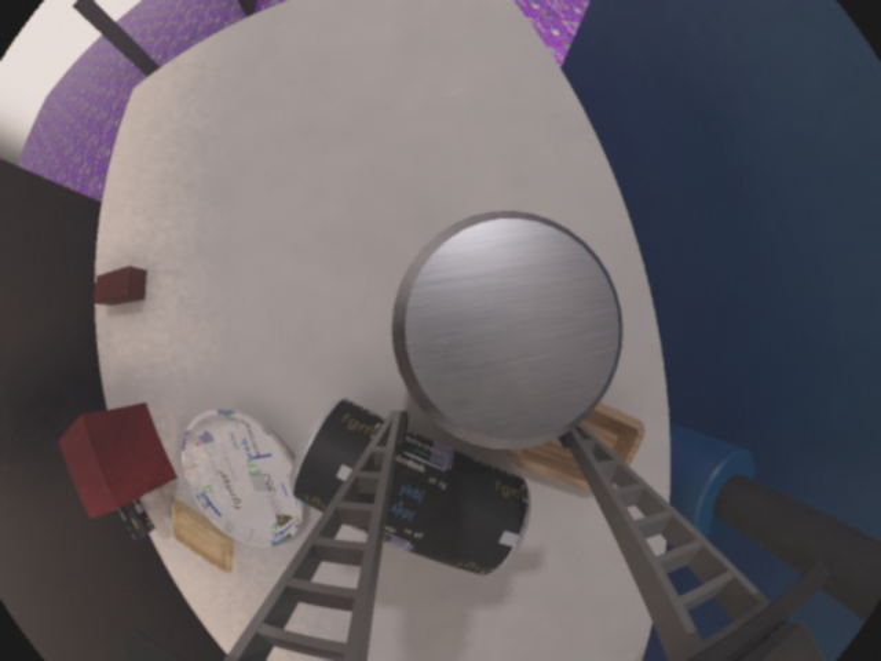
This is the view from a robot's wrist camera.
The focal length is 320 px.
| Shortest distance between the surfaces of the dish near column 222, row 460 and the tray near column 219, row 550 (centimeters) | 2.1 cm |
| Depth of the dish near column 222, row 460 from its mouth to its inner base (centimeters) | 1.8 cm |
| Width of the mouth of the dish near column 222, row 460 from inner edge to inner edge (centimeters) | 10.3 cm |
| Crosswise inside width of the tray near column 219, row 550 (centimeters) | 4.3 cm |
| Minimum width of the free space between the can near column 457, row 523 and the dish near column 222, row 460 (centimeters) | 1.0 cm |
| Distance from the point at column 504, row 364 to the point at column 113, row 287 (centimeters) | 32.3 cm |
